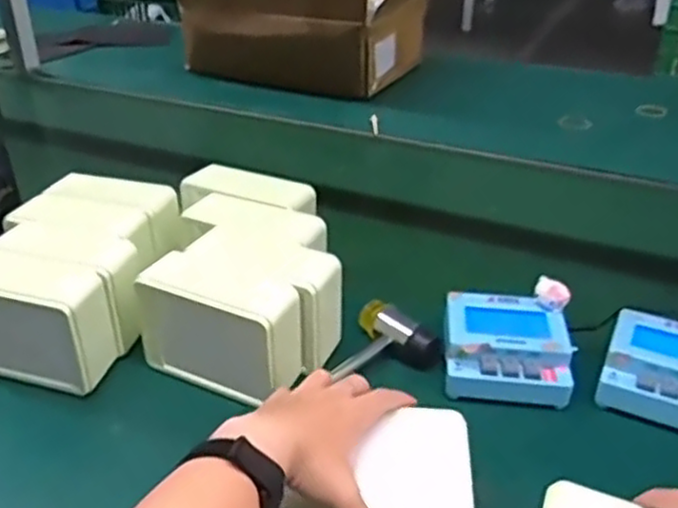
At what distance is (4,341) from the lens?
0.613 m

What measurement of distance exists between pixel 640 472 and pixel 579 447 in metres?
0.048

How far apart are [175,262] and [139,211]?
0.111 meters

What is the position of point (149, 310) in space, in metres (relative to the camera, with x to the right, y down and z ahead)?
(-0.168, 0.050, 0.614)

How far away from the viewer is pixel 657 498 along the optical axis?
1.522 feet

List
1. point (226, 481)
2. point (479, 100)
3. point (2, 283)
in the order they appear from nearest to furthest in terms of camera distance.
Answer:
point (226, 481), point (2, 283), point (479, 100)

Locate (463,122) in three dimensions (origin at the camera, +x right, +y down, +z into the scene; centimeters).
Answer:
(20.1, -21.5, 117.5)

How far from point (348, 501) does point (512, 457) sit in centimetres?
20.8

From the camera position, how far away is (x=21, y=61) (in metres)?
1.379

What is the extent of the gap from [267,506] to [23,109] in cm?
132.1

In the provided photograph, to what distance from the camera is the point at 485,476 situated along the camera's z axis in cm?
59.6

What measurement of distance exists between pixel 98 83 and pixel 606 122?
3.007 ft

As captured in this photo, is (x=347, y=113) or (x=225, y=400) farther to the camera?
(x=347, y=113)

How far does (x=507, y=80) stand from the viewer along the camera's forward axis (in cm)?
117.7

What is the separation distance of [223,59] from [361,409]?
962 mm

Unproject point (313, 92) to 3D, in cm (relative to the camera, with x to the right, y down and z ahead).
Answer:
(-4.6, -28.8, 126.8)

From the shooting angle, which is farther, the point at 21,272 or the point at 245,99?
the point at 245,99

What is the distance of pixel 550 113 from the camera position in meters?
1.180

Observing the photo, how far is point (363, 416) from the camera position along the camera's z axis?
508 millimetres

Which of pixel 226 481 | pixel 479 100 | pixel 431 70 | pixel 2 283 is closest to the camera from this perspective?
pixel 226 481

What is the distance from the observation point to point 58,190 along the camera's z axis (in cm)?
73.4

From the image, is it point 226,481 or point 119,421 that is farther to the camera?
point 119,421

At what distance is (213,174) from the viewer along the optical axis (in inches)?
30.04
